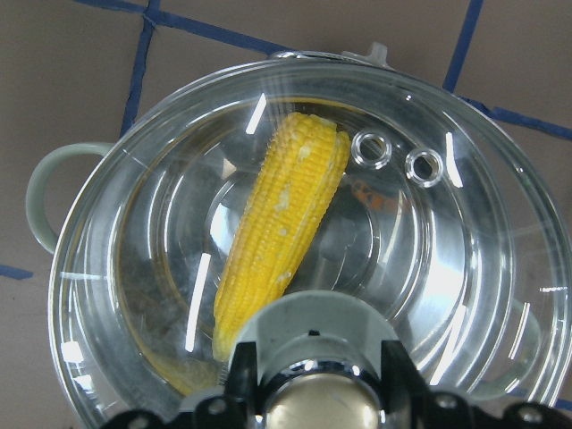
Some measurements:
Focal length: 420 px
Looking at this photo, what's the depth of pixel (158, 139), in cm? 21.3 cm
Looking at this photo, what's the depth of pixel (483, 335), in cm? 24.3 cm
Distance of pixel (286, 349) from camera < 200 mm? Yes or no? Yes
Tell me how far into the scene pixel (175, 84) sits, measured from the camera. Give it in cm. 33.5 cm
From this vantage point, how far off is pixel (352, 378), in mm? 132 mm
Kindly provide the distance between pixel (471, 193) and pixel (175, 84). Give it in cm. 23.8 cm
